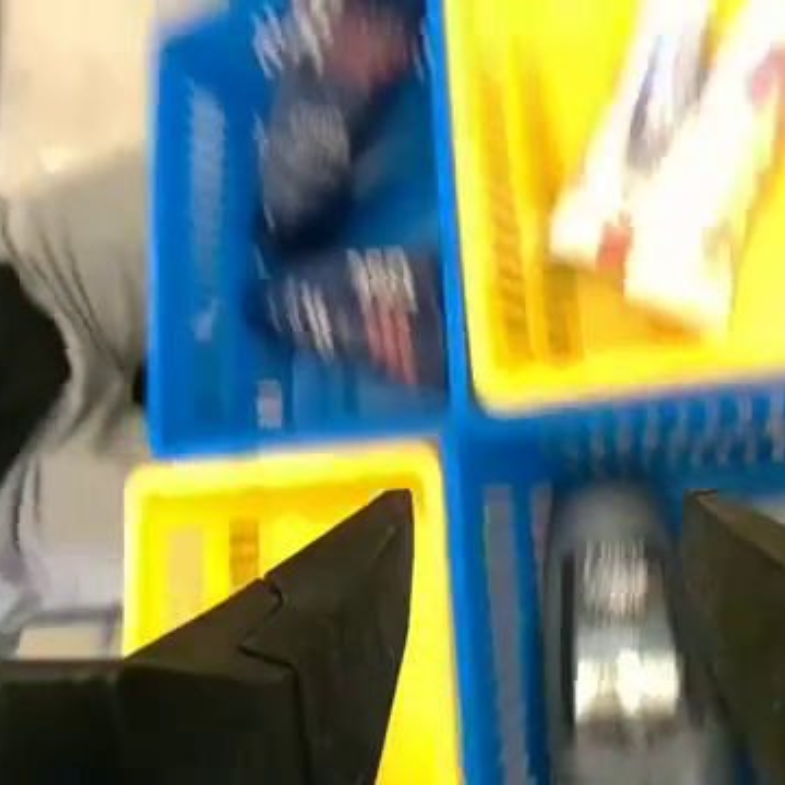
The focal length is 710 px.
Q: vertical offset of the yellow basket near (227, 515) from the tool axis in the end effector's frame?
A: Go 2.5 inches down.
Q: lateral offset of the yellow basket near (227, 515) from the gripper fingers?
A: 3.7 inches to the left, approximately.
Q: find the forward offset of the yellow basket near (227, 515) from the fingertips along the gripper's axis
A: About 4.4 inches, forward only.
